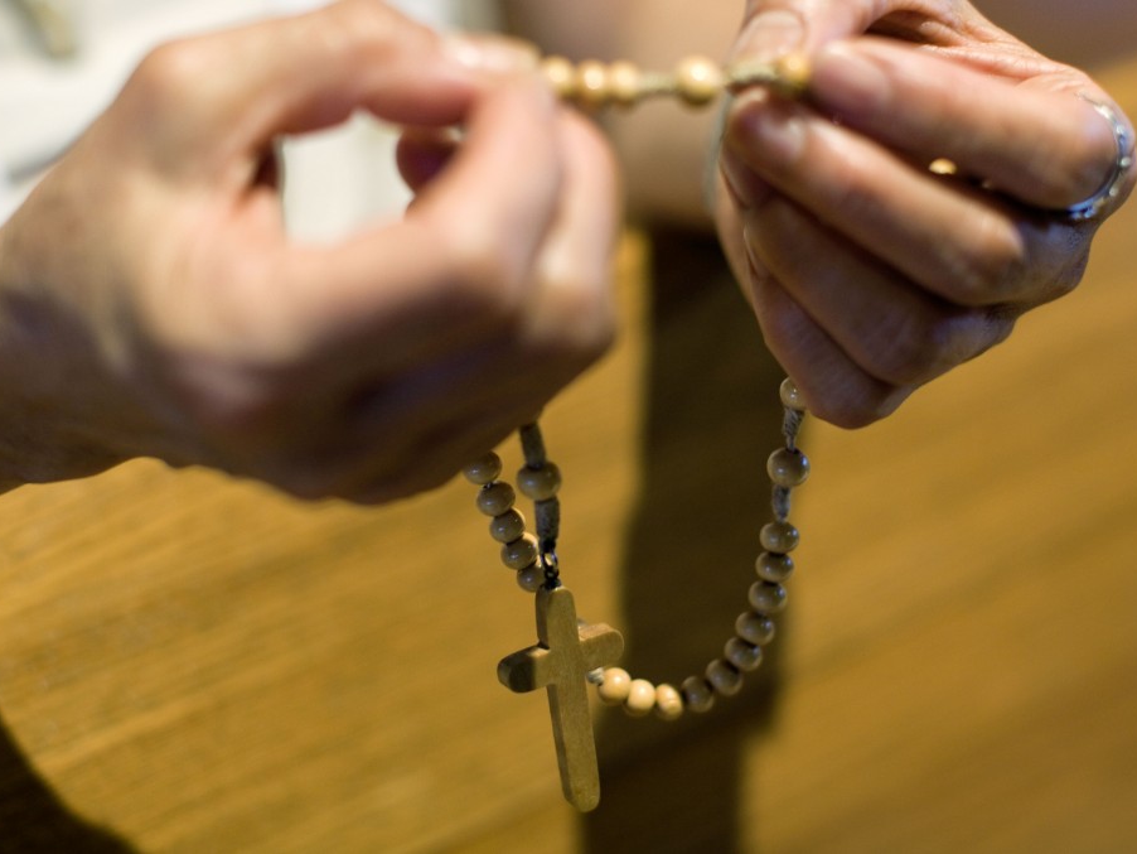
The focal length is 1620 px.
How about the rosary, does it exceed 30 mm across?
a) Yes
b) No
a
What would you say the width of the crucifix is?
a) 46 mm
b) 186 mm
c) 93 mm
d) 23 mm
d
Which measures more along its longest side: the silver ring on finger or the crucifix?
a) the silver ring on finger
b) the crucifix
b
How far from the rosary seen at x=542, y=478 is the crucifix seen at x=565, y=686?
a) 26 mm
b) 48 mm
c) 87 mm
b
